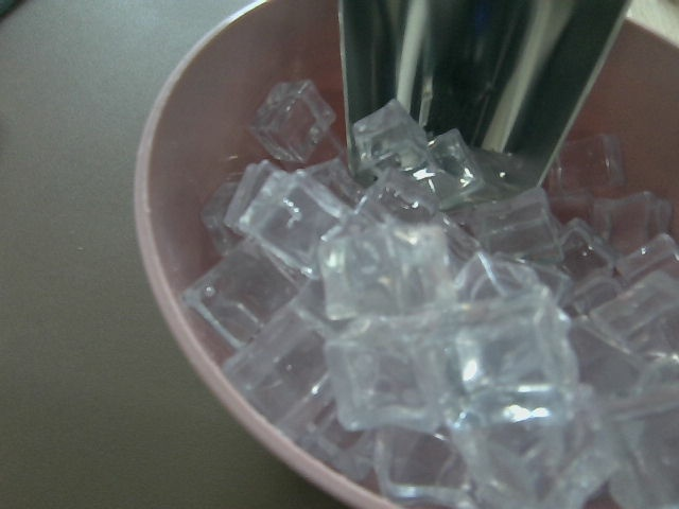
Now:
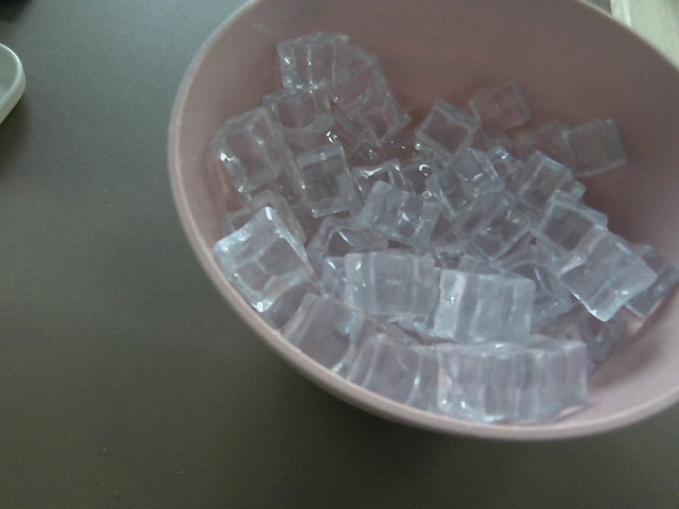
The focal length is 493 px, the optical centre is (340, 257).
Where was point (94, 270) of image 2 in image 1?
[59, 324]
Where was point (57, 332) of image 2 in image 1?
[14, 399]
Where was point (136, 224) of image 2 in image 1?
[108, 268]
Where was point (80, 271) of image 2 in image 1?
[42, 326]
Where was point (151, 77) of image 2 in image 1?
[126, 105]
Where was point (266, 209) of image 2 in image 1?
moved
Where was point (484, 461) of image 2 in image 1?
out of view
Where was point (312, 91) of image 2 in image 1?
moved
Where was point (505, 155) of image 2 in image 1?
moved
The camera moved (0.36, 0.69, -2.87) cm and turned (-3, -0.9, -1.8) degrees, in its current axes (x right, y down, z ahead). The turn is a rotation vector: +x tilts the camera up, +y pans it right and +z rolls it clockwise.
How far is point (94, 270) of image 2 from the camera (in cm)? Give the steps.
Match in image 1: (59, 324)
Lens distortion: small
With the camera's turn undone = (59, 324) rotated by (3, 0.9, 1.8) degrees = (69, 289)
Shift in x = 69 - 94 = -25 px
Pixels from centre = 69 - 340 = -271 px
Depth = (focal length · move right - pixels from centre · move ahead) / shift = (493 · 0.36 - (-271) · (-2.87)) / (-25) = (177.48 - 777.77) / (-25) = -600.29 / (-25) = 24.0 cm
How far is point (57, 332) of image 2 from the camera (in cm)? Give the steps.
Match in image 1: (14, 399)
Lens distortion: small
With the camera's turn undone = (14, 399) rotated by (3, 0.9, 1.8) degrees = (25, 360)
Shift in x = 25 - 57 = -32 px
Pixels from centre = 25 - 340 = -315 px
Depth = (focal length · move right - pixels from centre · move ahead) / shift = (493 · 0.36 - (-315) · (-2.87)) / (-32) = (177.48 - 904.05) / (-32) = -726.57 / (-32) = 22.7 cm
